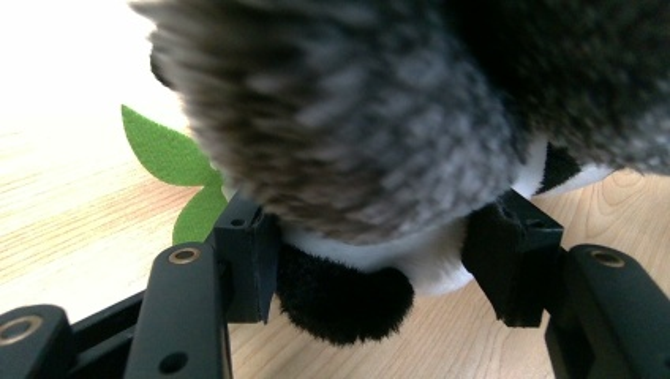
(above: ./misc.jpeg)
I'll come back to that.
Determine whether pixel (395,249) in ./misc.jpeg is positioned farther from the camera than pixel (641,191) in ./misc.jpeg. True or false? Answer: false
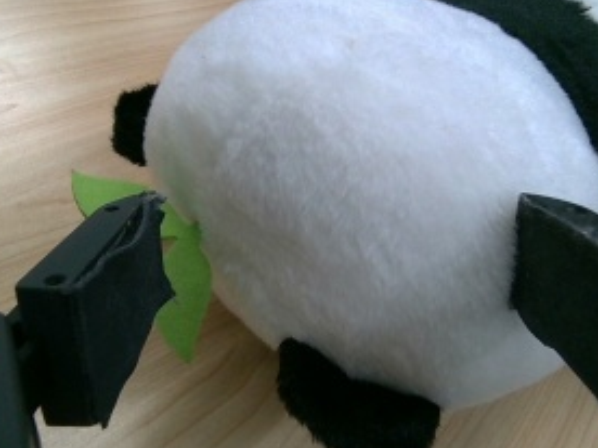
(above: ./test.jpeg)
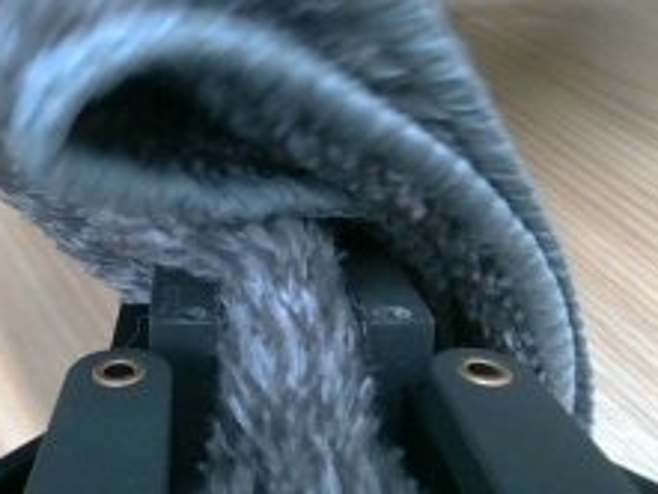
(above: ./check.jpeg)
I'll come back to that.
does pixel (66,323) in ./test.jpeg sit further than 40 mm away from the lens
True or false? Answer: true
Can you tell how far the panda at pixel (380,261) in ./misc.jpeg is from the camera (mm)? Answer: 88
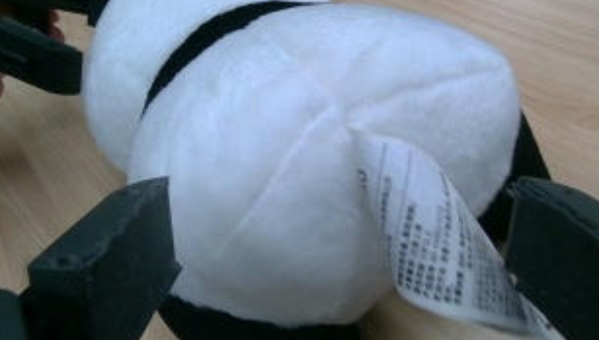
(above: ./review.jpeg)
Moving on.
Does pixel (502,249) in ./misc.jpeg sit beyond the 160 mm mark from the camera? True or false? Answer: false
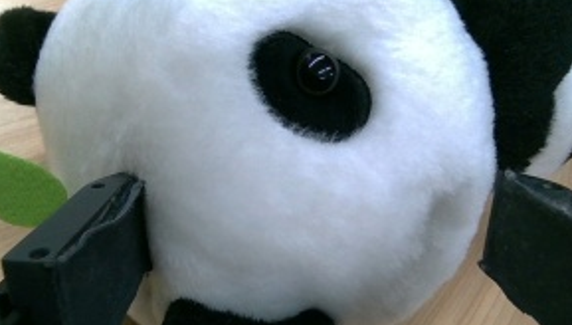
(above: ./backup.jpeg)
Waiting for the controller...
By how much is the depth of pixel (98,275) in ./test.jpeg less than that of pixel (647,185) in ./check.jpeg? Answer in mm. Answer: 103
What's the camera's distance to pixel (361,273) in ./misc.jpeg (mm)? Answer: 88
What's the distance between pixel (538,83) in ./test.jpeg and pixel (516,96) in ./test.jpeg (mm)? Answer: 13
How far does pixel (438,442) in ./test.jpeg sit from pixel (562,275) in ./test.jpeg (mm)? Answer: 114
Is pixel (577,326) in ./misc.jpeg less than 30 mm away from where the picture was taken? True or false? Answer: false
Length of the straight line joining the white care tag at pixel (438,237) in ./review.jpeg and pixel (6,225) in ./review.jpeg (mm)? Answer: 283
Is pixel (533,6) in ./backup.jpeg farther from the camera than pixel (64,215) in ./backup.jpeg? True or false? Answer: true
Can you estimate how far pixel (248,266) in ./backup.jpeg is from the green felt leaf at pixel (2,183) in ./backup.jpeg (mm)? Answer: 81
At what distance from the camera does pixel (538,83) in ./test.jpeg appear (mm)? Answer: 121
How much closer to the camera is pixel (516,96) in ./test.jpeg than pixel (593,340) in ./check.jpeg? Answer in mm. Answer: 40
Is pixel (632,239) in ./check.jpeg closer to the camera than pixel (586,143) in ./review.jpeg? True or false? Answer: true
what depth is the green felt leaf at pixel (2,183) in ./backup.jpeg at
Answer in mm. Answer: 121
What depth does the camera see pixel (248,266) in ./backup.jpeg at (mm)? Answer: 94
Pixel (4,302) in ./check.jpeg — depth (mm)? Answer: 159
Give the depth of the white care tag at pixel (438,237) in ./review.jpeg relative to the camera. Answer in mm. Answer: 99
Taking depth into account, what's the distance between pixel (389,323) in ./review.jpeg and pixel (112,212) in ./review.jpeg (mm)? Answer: 147
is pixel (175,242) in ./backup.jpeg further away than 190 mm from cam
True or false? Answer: false
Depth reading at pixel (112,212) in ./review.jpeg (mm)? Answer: 77
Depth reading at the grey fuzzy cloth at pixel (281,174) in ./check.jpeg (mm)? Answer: 84
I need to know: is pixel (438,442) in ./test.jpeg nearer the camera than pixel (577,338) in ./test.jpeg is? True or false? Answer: false
